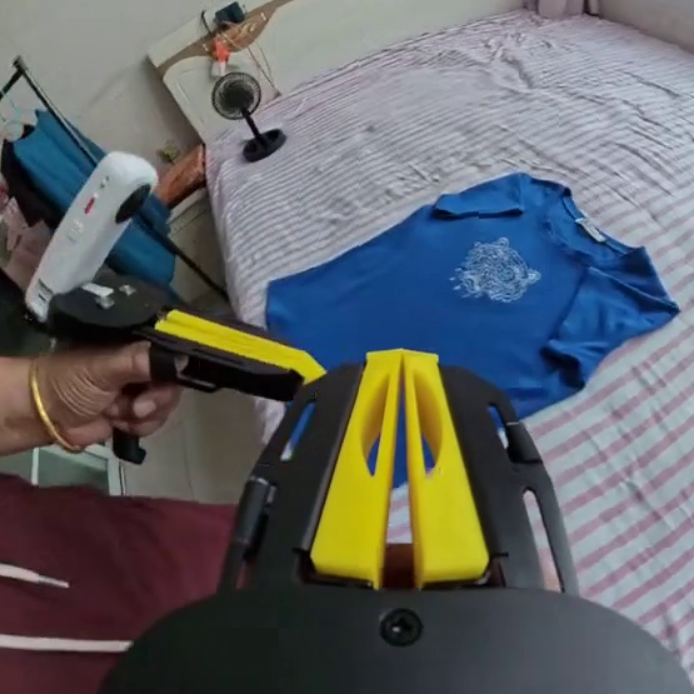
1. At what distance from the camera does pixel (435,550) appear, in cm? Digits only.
5.8
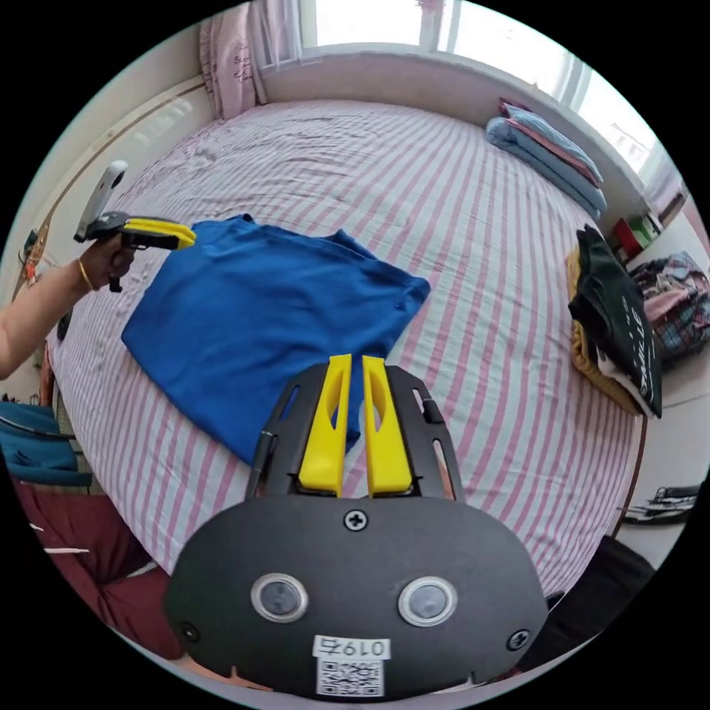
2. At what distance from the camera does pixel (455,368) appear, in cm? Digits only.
23.3
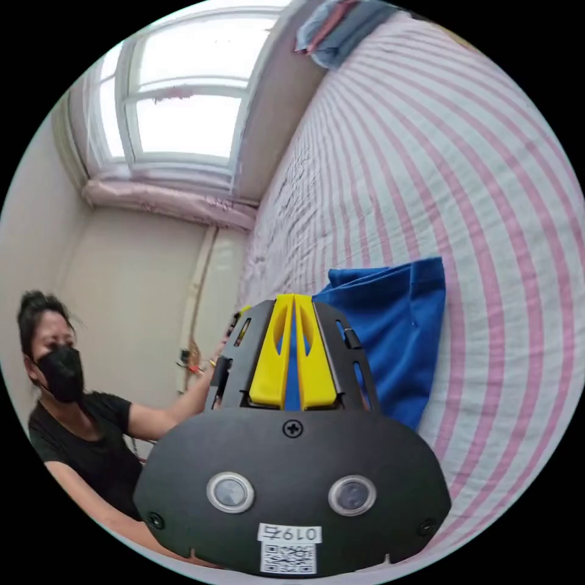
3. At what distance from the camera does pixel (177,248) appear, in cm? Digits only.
155.2
